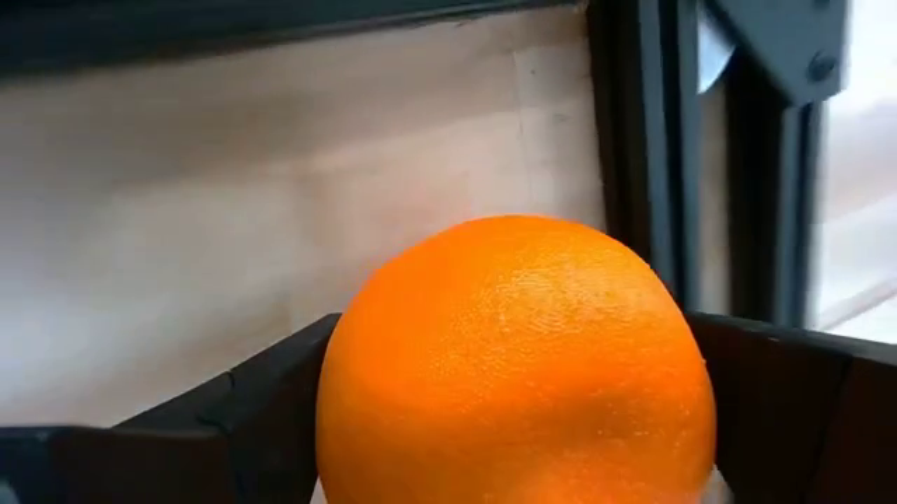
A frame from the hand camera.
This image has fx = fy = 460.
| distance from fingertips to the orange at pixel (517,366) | 4 centimeters. |
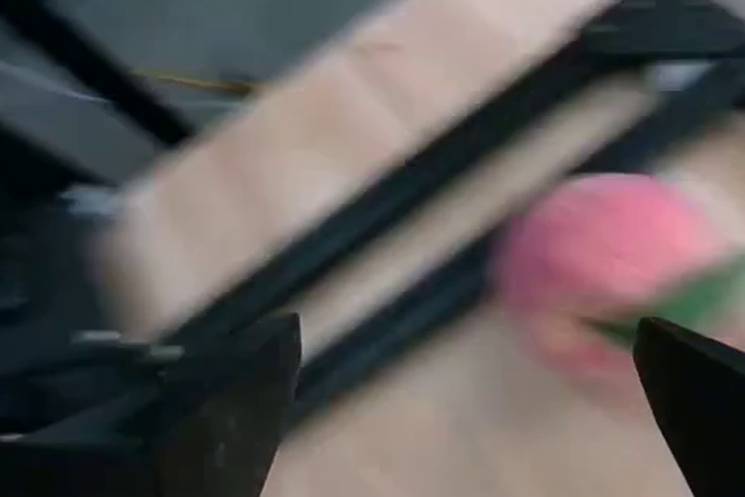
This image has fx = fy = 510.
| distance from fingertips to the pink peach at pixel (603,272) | 7 centimeters. |
